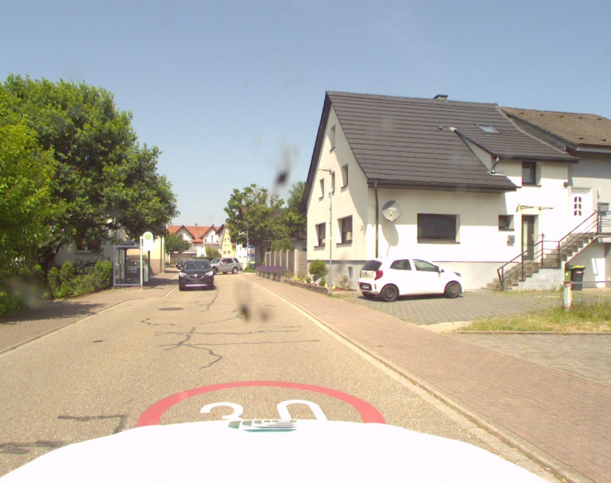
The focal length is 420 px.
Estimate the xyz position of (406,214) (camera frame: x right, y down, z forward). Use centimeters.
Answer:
(404, -106, 1807)

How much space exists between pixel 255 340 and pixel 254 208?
41.6 meters

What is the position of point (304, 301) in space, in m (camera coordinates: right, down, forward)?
(-0.13, 2.04, 14.49)

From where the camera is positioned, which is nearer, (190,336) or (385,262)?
(190,336)

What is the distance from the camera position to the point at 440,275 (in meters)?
15.1

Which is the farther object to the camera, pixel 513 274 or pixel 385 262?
pixel 513 274

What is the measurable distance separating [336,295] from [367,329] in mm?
7159

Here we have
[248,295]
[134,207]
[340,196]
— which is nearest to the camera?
[248,295]

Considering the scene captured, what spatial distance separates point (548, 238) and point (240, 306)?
14406mm

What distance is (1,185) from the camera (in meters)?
8.71

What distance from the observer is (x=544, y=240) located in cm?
1978

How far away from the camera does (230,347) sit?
23.4 ft

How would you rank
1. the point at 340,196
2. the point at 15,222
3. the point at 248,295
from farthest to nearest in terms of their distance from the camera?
the point at 340,196, the point at 248,295, the point at 15,222

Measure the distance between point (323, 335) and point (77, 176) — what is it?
17218mm

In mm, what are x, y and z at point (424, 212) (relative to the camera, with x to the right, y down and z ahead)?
(4884, -1174, 18588)

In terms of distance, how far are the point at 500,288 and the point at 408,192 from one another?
5268 millimetres

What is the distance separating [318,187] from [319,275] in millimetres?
5365

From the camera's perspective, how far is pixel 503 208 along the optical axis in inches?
759

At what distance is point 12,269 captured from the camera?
10274 mm

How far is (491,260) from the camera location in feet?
62.7

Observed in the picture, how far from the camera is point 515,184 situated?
18.4 meters

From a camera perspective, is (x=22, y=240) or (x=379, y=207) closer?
(x=22, y=240)

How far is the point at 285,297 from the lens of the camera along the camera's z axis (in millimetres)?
16029
